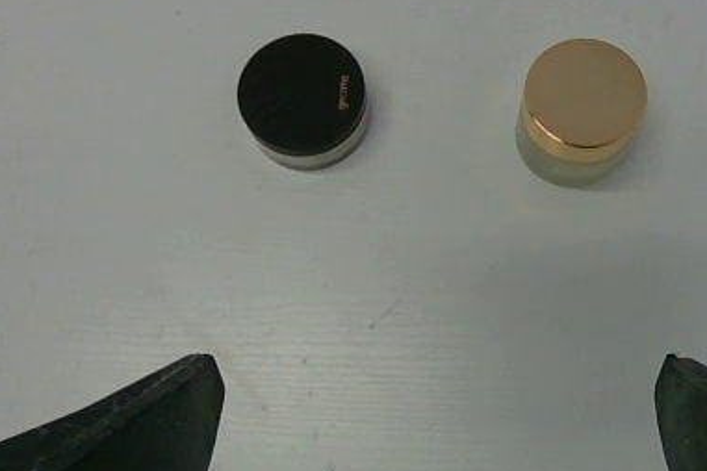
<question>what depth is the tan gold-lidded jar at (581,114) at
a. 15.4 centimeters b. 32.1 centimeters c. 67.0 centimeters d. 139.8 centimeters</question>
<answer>b</answer>
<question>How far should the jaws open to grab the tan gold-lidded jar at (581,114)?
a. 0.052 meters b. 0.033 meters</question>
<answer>a</answer>
